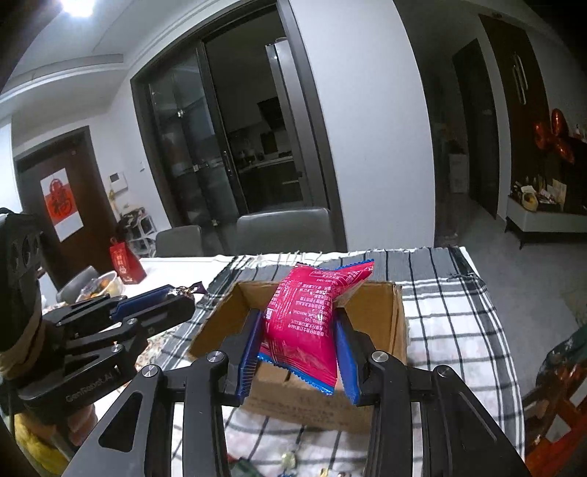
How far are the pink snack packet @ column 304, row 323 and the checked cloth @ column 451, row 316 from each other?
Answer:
Straight line: 15.1 in.
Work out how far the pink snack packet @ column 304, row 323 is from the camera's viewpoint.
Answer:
The depth is 4.0 in.
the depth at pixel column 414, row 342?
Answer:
12.7 in or so.
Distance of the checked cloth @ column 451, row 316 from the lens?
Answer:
I'd say 13.4 in.
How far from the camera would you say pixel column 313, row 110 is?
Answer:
Somewhere near 42.8 in.
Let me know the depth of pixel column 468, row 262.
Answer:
The camera is 17.5 in from pixel column 468, row 262.
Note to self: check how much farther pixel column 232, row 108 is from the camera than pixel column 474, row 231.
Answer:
Depth difference is 54.2 in.
